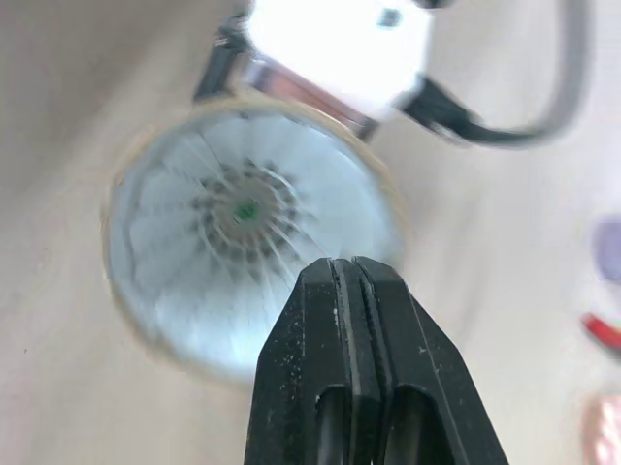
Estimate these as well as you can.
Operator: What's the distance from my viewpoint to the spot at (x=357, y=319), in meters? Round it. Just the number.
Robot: 0.07
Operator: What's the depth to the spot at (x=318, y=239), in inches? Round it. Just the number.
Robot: 5
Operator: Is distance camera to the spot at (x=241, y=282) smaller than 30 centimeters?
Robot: Yep.
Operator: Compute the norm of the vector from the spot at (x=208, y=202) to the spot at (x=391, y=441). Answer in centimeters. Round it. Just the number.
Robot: 10
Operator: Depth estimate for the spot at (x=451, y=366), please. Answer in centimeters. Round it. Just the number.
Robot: 6
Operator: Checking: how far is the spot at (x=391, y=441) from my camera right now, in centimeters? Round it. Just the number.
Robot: 6
